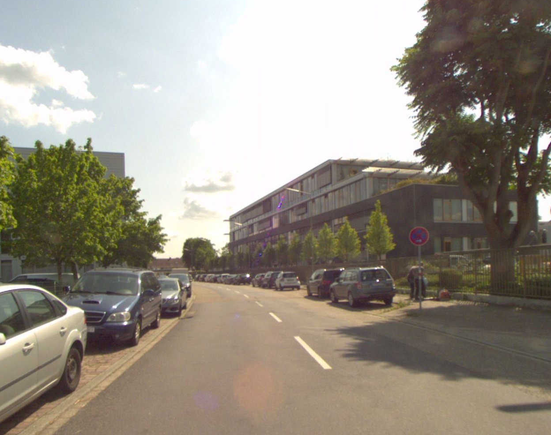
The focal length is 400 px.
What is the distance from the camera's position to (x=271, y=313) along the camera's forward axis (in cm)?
1554

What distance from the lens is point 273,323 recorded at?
12500 mm

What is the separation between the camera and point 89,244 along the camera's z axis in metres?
19.0

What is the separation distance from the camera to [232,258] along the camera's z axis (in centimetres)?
7734

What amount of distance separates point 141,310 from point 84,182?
57.3 ft

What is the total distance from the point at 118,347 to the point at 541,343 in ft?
29.3

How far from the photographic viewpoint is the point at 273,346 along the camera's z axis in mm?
8540

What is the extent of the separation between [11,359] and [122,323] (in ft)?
15.0

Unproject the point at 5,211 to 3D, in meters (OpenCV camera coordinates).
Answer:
(-7.72, -0.15, 11.16)

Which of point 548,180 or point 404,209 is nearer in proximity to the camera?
point 548,180

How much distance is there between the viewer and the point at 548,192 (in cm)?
1703

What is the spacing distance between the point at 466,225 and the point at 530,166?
26841 millimetres

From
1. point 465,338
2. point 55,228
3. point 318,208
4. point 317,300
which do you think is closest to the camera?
point 465,338

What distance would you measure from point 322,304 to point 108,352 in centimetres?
1358

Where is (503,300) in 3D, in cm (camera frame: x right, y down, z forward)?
(800, 296, 1436)

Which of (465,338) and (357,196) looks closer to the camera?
(465,338)

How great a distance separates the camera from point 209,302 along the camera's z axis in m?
22.4

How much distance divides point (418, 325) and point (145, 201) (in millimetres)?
26894

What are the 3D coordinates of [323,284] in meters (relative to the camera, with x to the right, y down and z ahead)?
(2.60, 3.72, 21.91)

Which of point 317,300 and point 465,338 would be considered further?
point 317,300

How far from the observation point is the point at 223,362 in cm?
715

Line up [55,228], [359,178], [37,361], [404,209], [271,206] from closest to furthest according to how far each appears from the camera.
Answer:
[37,361] < [55,228] < [404,209] < [359,178] < [271,206]

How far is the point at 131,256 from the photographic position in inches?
1351
